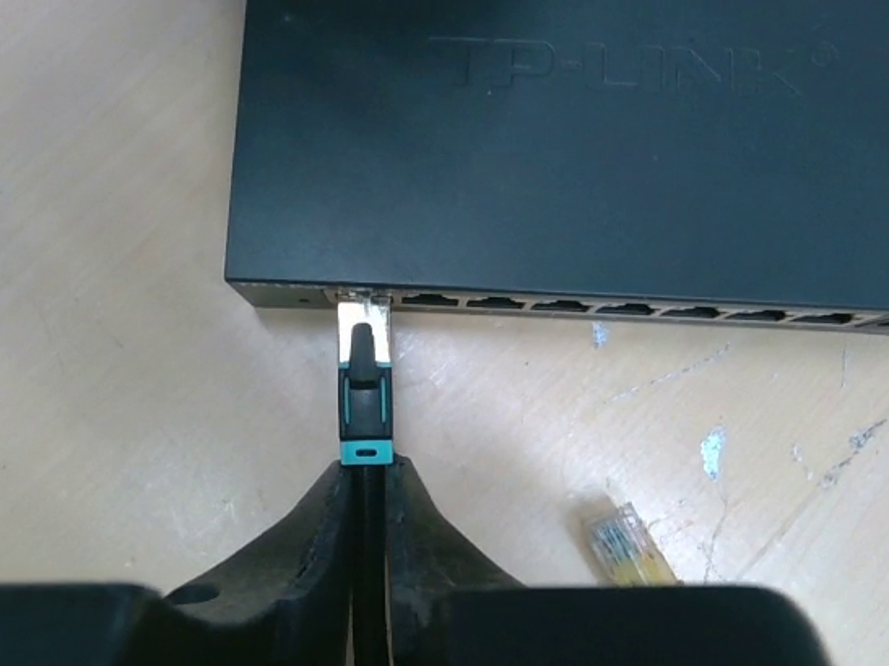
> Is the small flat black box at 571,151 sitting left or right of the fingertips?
Right
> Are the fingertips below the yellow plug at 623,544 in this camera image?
No
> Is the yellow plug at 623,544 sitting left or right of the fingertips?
Right
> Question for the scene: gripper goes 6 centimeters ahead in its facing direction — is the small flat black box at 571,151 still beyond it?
No
